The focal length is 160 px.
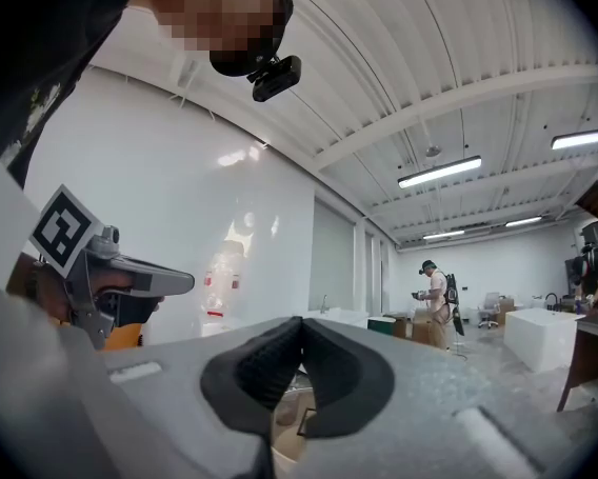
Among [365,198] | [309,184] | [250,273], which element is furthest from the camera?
[365,198]

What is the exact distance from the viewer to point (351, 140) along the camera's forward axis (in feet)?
5.585

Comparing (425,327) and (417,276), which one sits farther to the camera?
(417,276)

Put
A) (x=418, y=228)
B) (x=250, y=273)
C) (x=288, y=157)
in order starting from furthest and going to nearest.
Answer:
(x=418, y=228) → (x=288, y=157) → (x=250, y=273)

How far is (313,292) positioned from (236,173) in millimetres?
1819

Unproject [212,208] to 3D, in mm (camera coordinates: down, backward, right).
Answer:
(-273, -1298, -773)

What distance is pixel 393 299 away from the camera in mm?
4301

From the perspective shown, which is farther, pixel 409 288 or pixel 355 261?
pixel 409 288

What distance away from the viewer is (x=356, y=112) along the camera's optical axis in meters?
1.417

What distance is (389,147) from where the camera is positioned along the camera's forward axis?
1.800 metres

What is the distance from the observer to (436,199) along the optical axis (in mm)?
2399

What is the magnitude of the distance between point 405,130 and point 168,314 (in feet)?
9.830

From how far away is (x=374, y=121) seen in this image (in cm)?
147.9

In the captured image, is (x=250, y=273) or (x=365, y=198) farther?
(x=365, y=198)

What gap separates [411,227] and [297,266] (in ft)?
12.890

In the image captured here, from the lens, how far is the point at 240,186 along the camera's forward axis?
5.005 ft

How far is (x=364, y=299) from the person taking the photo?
3.084 meters

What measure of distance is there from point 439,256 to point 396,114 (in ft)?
15.347

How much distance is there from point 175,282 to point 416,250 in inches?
229.15

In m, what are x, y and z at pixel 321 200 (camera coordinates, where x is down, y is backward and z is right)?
(-0.672, -2.675, 0.390)

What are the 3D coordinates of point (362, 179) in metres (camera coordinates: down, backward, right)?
(-1.029, -2.519, 1.089)

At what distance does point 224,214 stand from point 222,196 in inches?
6.97

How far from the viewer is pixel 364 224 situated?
11.582 feet
